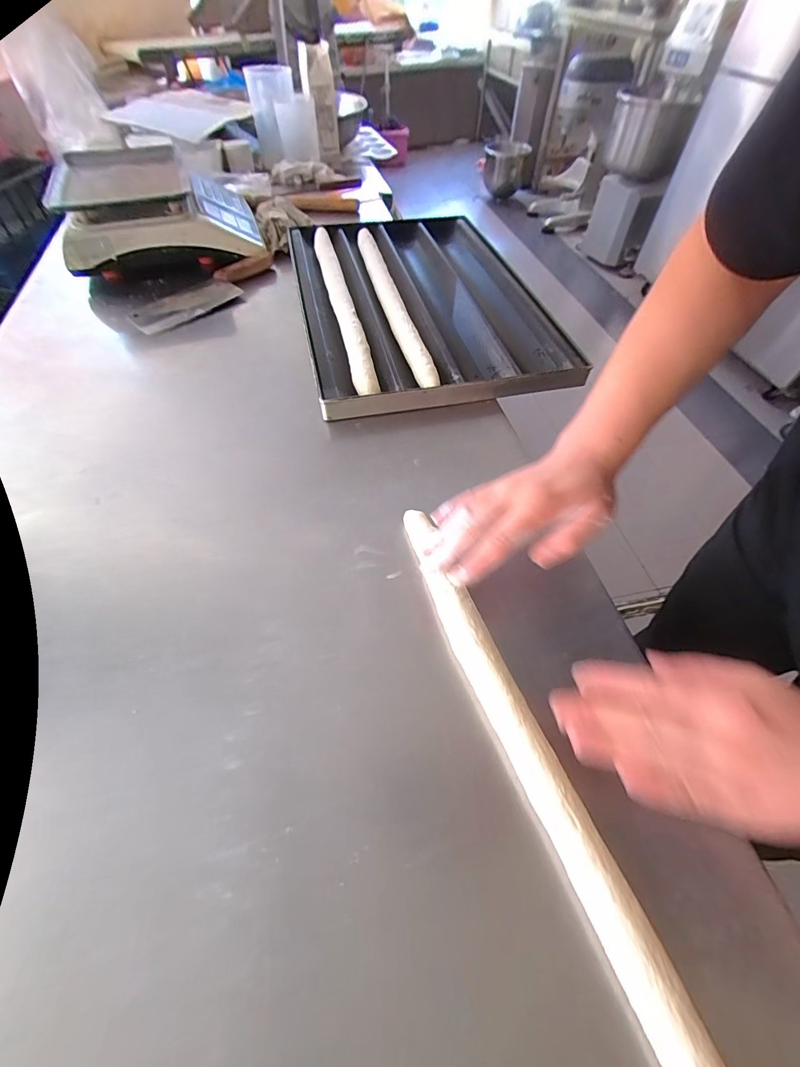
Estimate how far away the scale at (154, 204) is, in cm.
81.5
